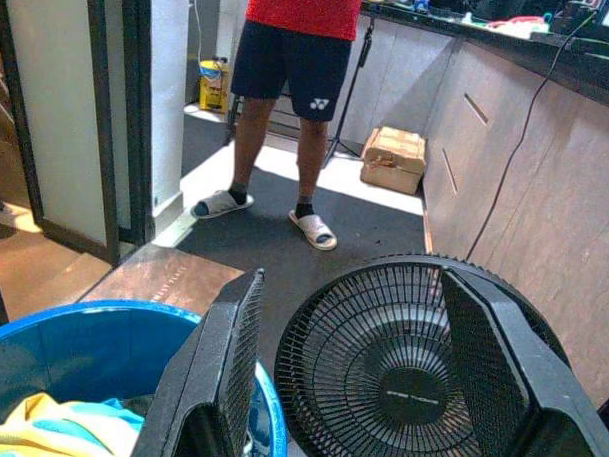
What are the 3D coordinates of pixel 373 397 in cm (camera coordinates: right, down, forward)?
(8.4, 20.6, 49.2)

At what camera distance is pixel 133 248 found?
4.243 ft

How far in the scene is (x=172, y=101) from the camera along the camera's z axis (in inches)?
48.77

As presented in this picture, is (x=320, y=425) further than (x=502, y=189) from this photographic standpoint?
No

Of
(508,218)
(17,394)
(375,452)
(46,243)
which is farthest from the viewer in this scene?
(46,243)

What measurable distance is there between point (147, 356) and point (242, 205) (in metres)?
1.135

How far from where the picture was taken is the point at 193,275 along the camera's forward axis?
1.240 metres

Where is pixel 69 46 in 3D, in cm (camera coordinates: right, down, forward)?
(-56.6, -43.8, 97.3)

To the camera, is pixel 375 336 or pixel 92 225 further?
pixel 92 225

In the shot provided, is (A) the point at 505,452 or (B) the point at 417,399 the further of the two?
(B) the point at 417,399

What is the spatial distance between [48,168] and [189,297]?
556 mm

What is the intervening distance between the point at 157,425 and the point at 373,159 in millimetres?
1945

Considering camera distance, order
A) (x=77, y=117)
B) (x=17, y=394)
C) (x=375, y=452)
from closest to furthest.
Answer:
(x=17, y=394), (x=375, y=452), (x=77, y=117)

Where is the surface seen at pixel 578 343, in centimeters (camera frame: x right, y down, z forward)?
(38.6, 16.2, 56.5)

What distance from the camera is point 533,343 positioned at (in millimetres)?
78

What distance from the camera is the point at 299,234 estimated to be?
1.529 meters

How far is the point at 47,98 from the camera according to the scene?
1.063m

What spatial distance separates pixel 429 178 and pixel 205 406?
1898 millimetres

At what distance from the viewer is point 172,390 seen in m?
0.070

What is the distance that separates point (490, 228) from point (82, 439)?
93.4 centimetres

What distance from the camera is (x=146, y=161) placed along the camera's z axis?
118.4cm

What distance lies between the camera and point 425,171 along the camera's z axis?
1968mm

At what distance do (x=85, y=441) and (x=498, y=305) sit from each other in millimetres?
404
